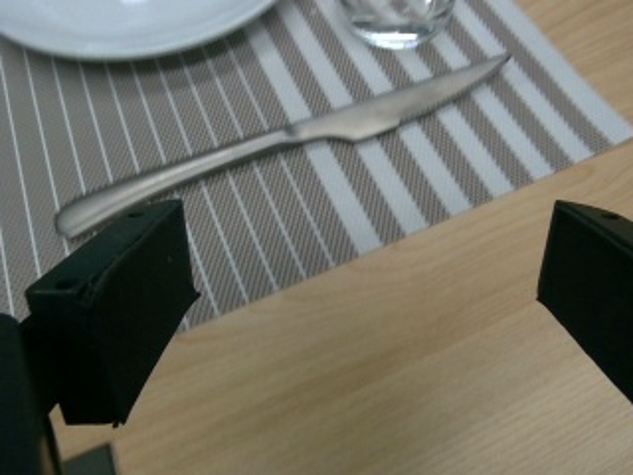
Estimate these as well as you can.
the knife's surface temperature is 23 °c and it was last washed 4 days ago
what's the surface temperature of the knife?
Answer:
23 °c
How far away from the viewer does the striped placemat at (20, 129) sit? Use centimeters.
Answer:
Looks like 21.8 cm.
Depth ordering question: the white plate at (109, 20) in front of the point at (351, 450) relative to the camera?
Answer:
no
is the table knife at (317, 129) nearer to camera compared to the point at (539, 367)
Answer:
no
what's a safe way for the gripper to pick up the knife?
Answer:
grip it by the handle and keep the blade pointed away from people.
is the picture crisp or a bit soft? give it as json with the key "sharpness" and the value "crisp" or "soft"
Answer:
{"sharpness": "soft"}
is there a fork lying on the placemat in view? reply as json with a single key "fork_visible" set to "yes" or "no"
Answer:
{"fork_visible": "no"}
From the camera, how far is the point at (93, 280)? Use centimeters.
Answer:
7.0 cm or so.
